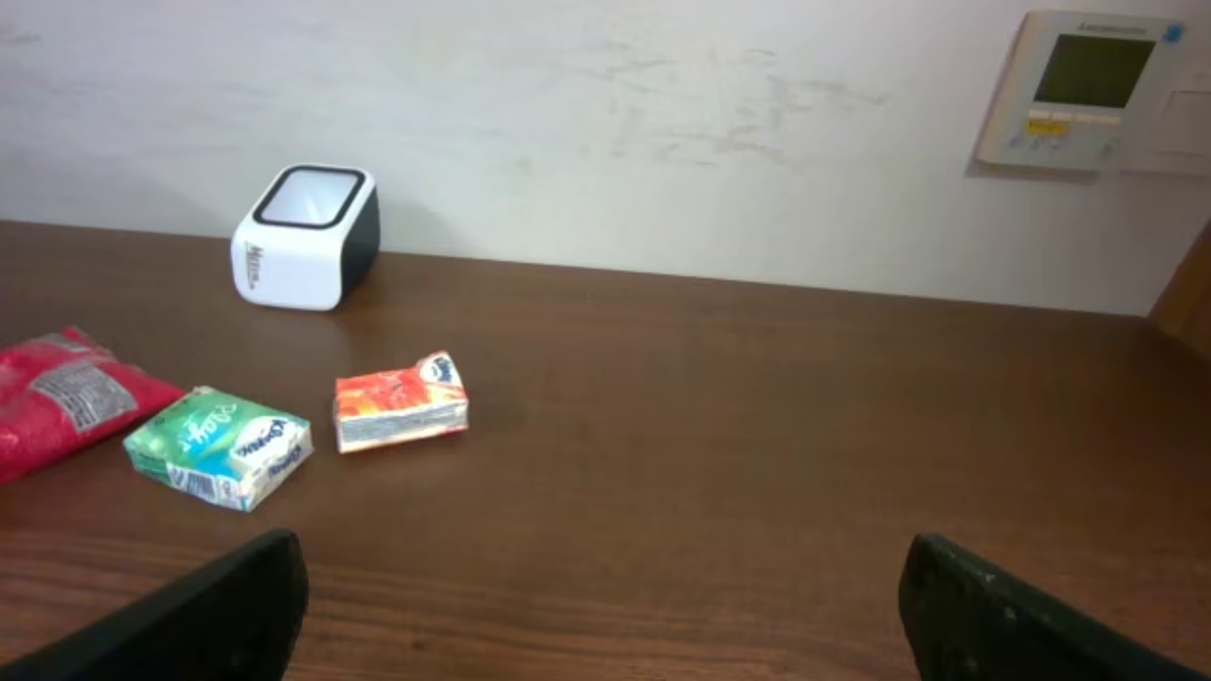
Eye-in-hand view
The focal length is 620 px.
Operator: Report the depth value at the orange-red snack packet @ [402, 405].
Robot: 357 mm
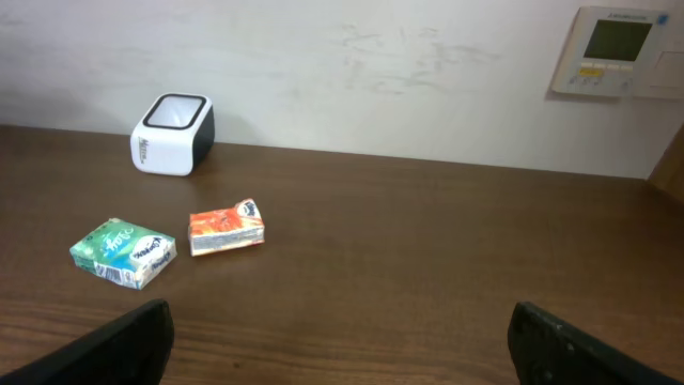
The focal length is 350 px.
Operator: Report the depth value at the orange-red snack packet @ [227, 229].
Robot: 357 mm
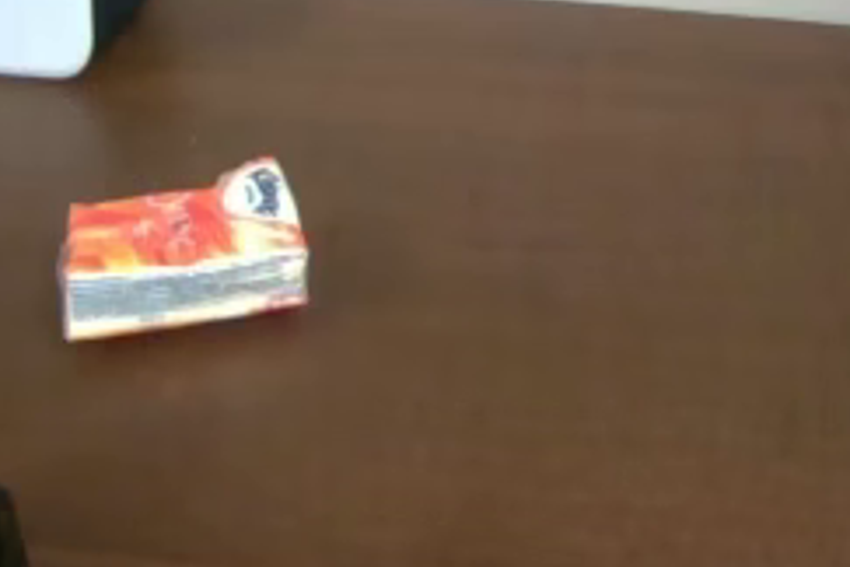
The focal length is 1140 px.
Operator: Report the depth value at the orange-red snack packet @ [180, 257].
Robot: 354 mm
